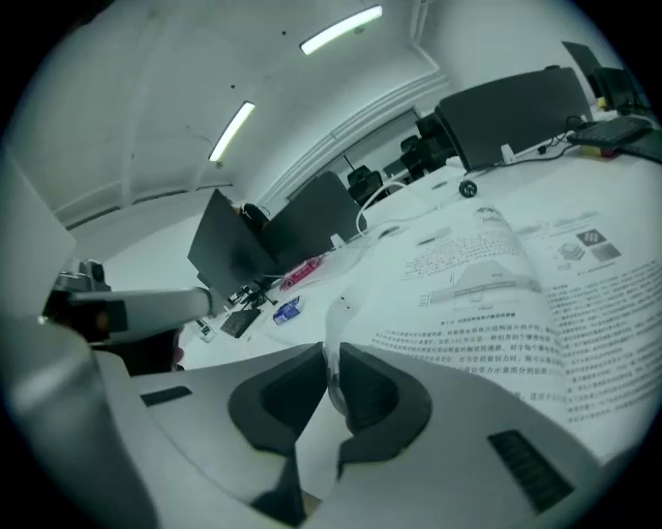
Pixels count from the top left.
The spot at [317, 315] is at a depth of 28cm.
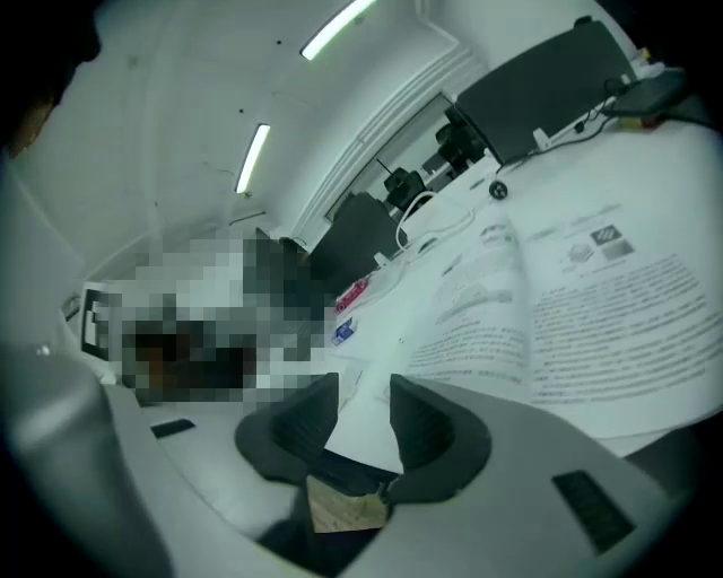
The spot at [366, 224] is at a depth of 57cm.
